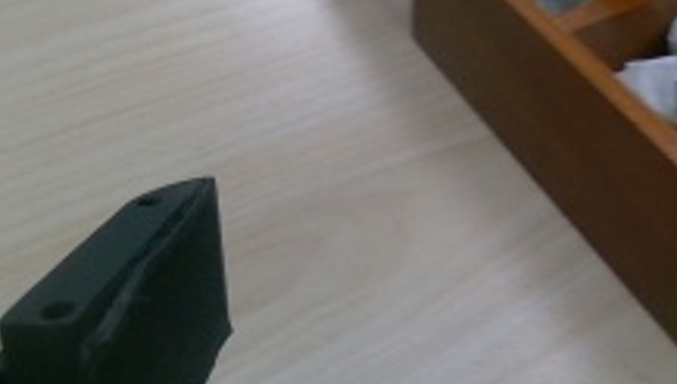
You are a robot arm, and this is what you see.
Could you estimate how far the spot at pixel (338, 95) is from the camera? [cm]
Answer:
roughly 23.3 centimeters
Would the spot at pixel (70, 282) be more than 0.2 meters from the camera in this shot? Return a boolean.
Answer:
false
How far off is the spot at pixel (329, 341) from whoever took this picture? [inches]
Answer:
roughly 7.1 inches
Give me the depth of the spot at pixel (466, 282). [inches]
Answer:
roughly 7.4 inches
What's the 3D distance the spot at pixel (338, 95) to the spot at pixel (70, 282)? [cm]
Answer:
roughly 16.8 centimeters
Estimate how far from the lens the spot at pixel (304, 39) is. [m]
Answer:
roughly 0.251 meters
